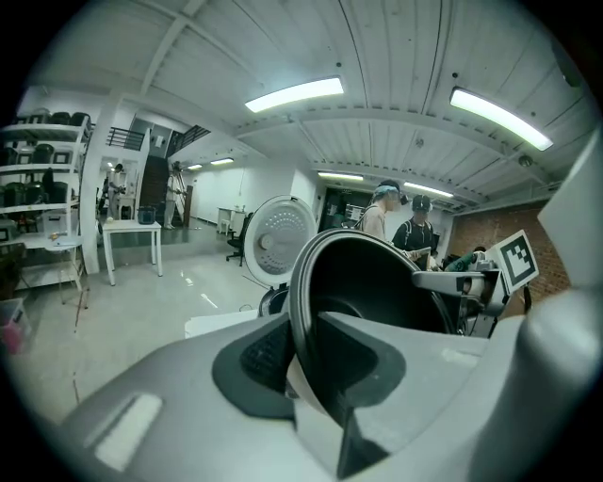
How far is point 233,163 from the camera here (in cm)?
406.0

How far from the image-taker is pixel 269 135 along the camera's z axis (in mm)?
2585

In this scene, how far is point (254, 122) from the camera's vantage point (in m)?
2.180

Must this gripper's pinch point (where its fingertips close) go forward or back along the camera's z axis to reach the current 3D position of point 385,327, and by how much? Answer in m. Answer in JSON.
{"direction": "back", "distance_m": 0.031}

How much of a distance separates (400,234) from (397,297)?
1.569m

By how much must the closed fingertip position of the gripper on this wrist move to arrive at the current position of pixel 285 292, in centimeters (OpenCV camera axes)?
(-5.9, 9.2, 29.0)

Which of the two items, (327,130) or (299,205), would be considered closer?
(299,205)

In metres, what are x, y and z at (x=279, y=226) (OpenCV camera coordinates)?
(-0.064, -0.045, 0.383)

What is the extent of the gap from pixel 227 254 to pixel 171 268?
122.7 centimetres

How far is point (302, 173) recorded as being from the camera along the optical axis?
3579 mm

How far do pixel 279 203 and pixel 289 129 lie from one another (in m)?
2.858

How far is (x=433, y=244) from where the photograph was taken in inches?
47.21

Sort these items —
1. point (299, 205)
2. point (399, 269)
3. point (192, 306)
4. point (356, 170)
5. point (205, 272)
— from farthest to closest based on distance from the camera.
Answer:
point (356, 170), point (205, 272), point (192, 306), point (299, 205), point (399, 269)

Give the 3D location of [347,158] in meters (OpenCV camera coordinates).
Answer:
(1.079, -2.049, 3.076)

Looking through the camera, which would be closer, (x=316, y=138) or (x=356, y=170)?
(x=316, y=138)

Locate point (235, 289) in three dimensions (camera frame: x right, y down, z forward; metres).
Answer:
(-0.977, 0.678, 1.890)

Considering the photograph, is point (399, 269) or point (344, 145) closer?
point (399, 269)

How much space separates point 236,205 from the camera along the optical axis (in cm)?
409.3

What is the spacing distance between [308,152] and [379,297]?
12.375ft

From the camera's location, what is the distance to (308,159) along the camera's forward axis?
3.605m

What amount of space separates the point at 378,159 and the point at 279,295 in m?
3.517

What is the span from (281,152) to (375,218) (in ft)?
11.381

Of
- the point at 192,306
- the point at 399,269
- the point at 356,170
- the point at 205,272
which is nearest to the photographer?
the point at 399,269

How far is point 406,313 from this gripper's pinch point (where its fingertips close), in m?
0.143

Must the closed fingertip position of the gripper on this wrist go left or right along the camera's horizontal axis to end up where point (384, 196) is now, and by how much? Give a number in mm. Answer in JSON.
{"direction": "right", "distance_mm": 651}

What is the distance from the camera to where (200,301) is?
1439 millimetres

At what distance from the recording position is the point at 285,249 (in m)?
0.418
